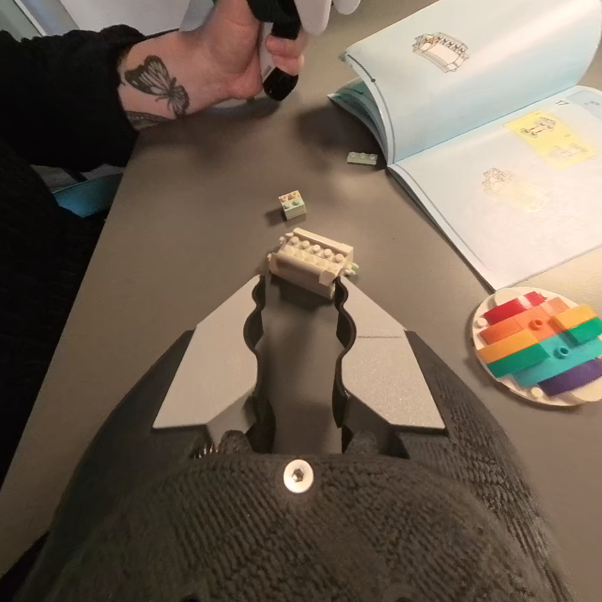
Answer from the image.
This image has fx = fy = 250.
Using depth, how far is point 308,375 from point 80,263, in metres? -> roughly 0.228 metres
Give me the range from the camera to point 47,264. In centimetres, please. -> roughly 20.3 centimetres
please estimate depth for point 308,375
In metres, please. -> roughly 0.150 metres
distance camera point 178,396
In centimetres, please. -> roughly 7.0 centimetres
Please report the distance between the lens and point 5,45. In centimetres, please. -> roughly 23.3 centimetres
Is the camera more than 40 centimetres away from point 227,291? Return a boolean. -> false
